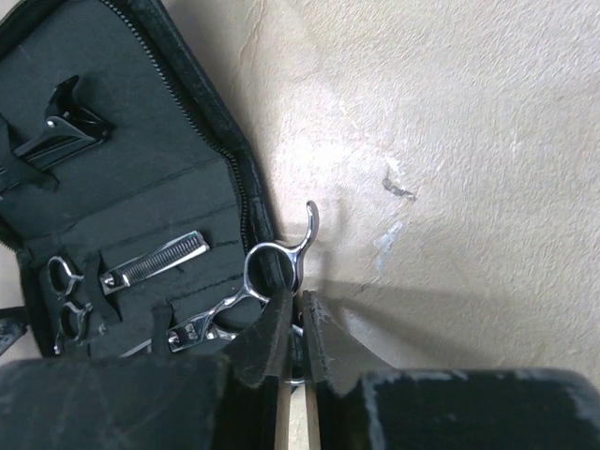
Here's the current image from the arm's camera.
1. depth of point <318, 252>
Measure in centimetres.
15.7 centimetres
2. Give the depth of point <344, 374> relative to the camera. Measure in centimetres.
7.2 centimetres
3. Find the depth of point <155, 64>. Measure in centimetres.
14.7 centimetres
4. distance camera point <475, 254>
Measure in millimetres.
126 millimetres
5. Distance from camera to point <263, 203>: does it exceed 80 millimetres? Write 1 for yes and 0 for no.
1
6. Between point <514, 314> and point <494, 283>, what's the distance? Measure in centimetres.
1.1 centimetres
